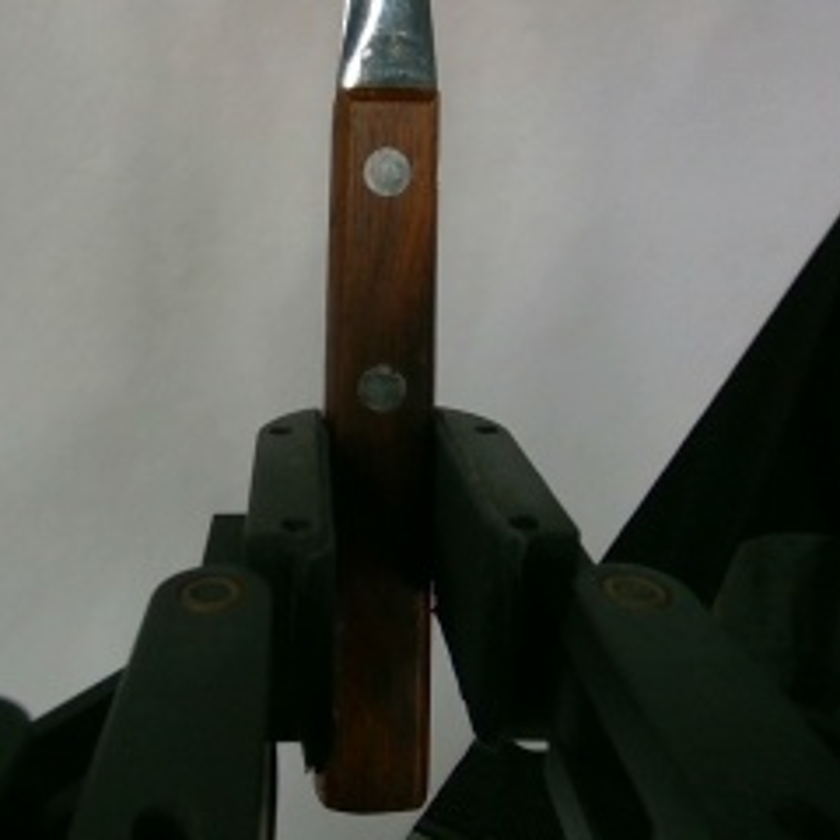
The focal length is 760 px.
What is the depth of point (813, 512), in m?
0.229
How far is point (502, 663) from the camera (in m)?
0.071
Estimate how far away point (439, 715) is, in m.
0.157
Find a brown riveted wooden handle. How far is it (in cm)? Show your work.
Position in the image: (383, 236)
Edge pixels: (335, 450), (430, 452)
Span in the image = sqrt((430 - 335)^2 + (452 - 450)^2) = 95 px
Real span: about 1.1 cm
Distance = focal length * real span / span in the image = 760 * 1.1 / 95 = 8.8 cm
